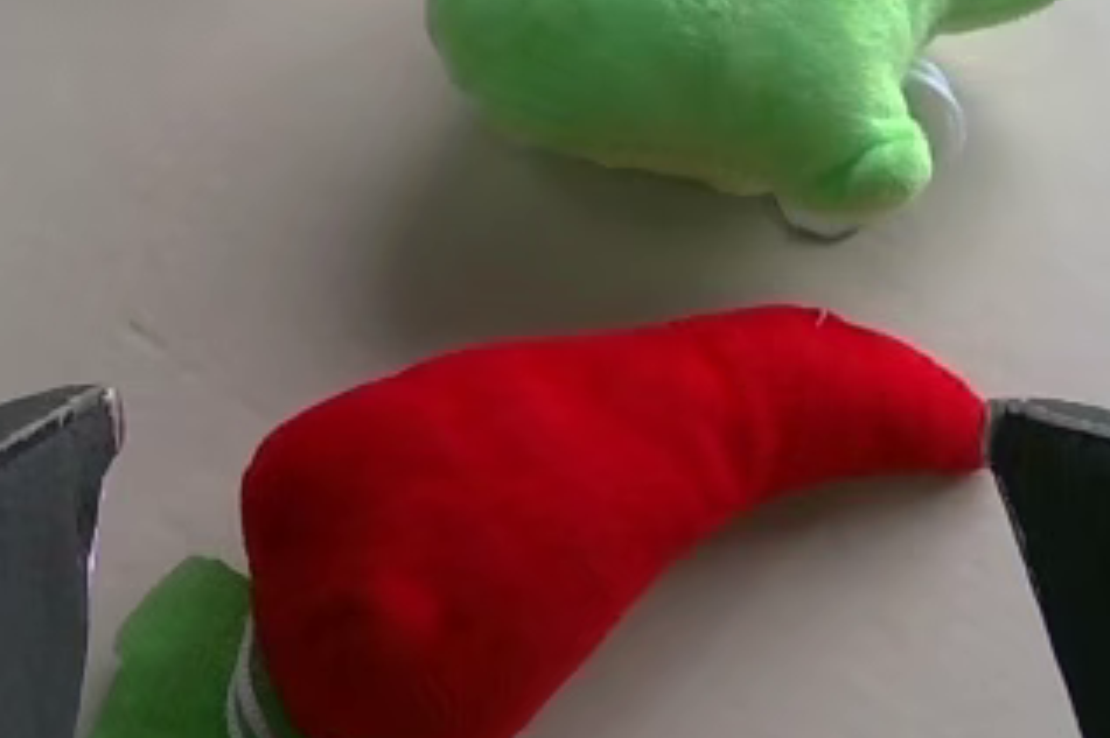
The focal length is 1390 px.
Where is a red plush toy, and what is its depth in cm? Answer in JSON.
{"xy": [453, 526], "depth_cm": 16.8}
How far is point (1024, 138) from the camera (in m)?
0.227
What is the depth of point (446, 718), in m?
0.167
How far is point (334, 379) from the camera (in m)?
0.213
